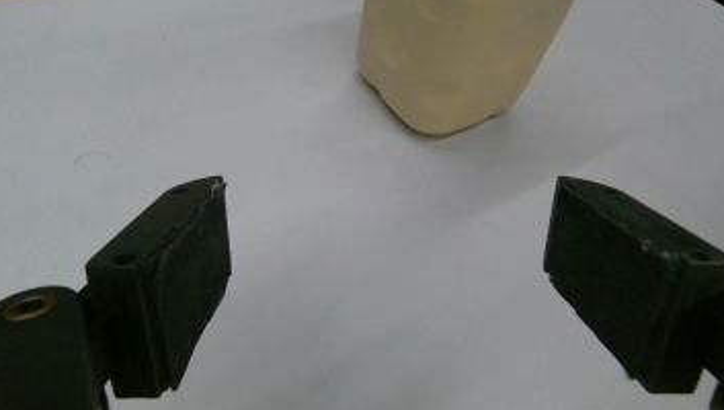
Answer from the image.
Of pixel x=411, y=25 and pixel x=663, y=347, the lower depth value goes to pixel x=663, y=347.
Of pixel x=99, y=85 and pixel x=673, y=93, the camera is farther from pixel x=673, y=93.
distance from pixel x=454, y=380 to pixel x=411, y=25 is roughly 16 cm
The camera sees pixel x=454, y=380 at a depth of 18 cm.
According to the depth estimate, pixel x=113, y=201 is 20 cm from the camera.
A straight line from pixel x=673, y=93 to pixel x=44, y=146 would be 40 cm long.
